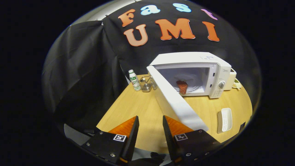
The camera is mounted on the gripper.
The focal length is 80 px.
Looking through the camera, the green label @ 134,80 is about 558 millimetres away.
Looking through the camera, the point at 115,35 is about 653 millimetres away.
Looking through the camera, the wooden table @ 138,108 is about 458 millimetres away.
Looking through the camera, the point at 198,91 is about 374 millimetres away.
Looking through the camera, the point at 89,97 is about 606 millimetres away.
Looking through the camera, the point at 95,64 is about 633 millimetres away.
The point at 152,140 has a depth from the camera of 263 millimetres.
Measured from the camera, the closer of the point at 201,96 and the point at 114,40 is the point at 201,96.
